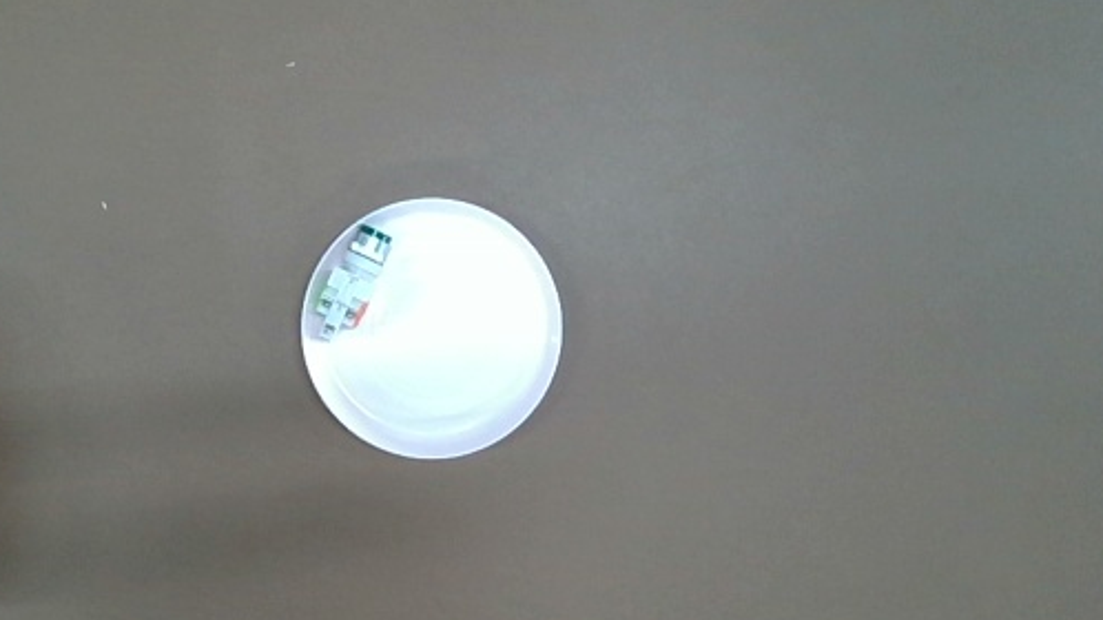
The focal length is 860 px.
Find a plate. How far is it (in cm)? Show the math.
Pixel: (450, 357)
Opposite edges: (302, 327), (561, 327)
Size in pixels = 561 - 302 = 259 px
Actual size ≈ 18.4 cm
Depth = focal length * actual size / size in pixels = 860 * 18.4 / 259 = 61.1 cm
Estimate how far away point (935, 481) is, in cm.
63.2
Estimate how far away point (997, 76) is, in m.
0.598
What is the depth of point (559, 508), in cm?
63.7
